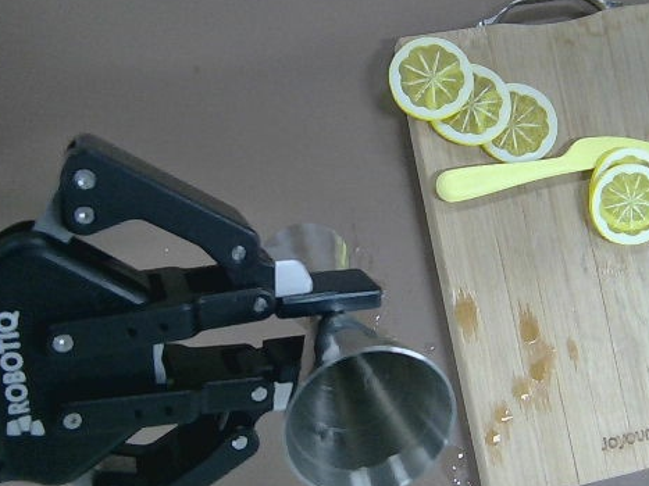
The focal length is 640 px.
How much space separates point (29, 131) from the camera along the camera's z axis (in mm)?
435

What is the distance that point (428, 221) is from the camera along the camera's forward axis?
44.8 centimetres

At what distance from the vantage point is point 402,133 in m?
0.461

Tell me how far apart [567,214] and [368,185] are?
0.141m

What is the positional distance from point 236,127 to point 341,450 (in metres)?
0.307

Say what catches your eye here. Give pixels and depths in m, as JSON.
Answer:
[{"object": "cutting board", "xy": [641, 353], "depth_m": 0.445}, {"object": "yellow knife", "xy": [545, 171], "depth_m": 0.444}, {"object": "steel measuring cup", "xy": [370, 413], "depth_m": 0.193}]

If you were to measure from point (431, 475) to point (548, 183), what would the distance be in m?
0.219

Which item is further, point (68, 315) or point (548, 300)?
point (548, 300)

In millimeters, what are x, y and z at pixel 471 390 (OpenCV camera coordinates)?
(100, 101, 432)

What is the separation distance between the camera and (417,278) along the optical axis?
45.2 cm

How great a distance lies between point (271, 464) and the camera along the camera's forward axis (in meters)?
0.429

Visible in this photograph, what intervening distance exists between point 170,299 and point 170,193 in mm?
33

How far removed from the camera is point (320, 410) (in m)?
0.192

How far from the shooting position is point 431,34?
1.484ft

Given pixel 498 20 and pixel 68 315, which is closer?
pixel 68 315

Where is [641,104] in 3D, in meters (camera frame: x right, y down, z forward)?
(0.229, -0.100, 0.464)

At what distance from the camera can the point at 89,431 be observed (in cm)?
19.2

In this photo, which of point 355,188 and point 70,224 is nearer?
point 70,224
